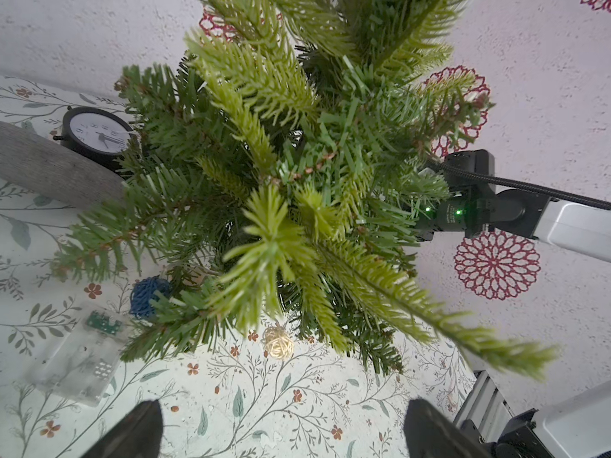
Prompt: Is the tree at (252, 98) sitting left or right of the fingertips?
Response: left

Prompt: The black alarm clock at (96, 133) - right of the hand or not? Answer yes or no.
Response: no

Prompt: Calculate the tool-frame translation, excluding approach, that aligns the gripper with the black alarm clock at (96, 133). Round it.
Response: 26 cm left; 5 cm up

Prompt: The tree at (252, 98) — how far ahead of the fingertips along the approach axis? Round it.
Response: 6 cm

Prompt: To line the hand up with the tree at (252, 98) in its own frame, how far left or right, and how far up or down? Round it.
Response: 1 cm left; 9 cm up

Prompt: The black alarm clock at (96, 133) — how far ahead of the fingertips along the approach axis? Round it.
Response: 35 cm

